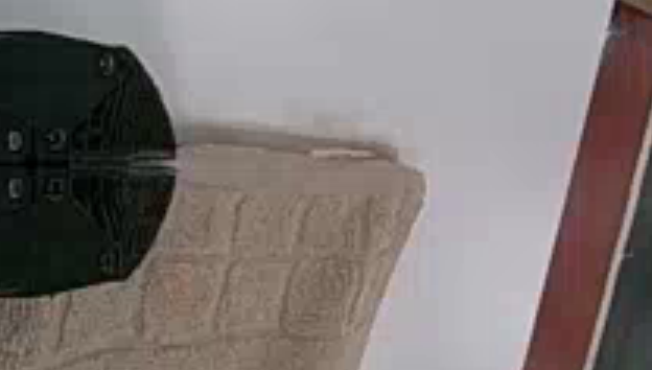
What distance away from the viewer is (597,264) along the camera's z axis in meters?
2.692

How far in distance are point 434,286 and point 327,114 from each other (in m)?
0.128

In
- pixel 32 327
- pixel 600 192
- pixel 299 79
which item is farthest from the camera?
pixel 600 192

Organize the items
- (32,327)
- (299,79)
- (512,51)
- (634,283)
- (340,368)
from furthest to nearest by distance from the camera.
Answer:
(634,283) > (512,51) > (340,368) > (299,79) > (32,327)

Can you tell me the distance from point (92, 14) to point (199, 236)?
77 mm

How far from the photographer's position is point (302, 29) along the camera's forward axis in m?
0.247

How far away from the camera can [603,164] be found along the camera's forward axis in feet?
8.097

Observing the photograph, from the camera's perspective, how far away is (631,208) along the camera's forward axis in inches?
109.66

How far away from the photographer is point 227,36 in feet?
0.747

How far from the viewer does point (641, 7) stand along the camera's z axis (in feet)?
7.225

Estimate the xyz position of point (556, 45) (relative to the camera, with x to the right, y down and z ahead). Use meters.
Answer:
(0.129, -0.078, 0.365)

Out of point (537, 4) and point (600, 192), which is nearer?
point (537, 4)

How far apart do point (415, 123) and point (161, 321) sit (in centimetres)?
13.9

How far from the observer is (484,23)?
31.7 centimetres

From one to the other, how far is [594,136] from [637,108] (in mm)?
351

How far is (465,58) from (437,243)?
0.094 m

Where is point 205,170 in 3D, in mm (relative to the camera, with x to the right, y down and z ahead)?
(-38, -5, 224)

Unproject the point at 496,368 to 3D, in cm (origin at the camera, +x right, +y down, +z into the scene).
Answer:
(10.9, 11.6, 42.5)

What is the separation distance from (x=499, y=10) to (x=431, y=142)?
0.245 ft

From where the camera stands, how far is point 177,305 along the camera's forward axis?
0.762 ft

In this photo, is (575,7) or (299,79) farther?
(575,7)

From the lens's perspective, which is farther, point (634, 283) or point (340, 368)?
point (634, 283)

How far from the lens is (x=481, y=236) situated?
1.210ft
